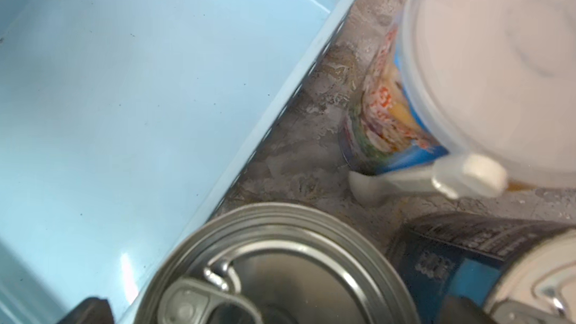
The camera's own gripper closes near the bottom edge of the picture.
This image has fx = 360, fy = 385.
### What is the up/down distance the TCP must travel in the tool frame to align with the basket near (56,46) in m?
0.017 m up.

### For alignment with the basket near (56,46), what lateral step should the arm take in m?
0.156 m to the left.

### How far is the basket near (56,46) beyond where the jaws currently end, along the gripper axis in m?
About 0.174 m.

